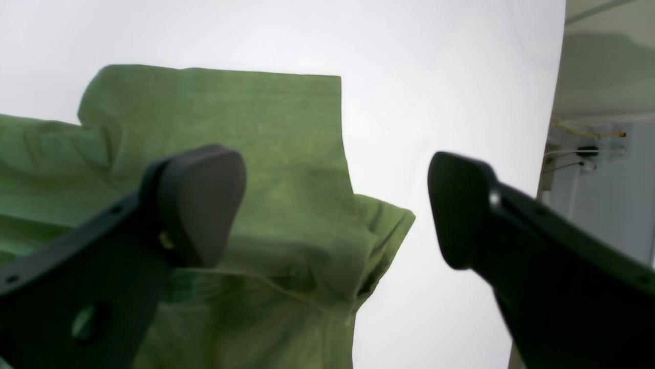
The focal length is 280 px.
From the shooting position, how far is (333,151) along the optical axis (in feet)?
0.750

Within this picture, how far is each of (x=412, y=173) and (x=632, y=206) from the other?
1407mm

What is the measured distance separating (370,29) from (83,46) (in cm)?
20.8

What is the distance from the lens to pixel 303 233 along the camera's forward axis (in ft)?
0.693

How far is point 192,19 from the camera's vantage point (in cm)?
19.6

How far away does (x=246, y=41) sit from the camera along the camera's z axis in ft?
0.681

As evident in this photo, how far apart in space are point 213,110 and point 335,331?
0.647ft

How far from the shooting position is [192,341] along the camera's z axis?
18.9 centimetres

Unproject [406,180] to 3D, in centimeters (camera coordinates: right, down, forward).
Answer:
(7.0, -0.4, 25.2)

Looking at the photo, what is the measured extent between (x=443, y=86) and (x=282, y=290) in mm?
230

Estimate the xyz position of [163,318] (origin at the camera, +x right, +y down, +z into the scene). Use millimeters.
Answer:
(-108, 88, 183)

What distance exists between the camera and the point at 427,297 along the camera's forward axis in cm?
26.1

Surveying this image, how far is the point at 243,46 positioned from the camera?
0.207m

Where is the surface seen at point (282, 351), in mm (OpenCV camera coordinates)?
(-35, 125, 210)

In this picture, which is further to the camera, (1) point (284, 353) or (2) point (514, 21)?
(2) point (514, 21)

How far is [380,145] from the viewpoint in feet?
0.797

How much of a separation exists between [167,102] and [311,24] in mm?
124

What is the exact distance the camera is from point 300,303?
0.705 ft

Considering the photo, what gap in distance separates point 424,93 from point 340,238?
0.153 m

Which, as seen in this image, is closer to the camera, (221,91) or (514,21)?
(221,91)

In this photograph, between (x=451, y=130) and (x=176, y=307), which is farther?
(x=451, y=130)

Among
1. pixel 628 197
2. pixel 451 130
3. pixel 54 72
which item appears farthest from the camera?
pixel 628 197

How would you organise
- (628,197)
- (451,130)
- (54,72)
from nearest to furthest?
(54,72), (451,130), (628,197)
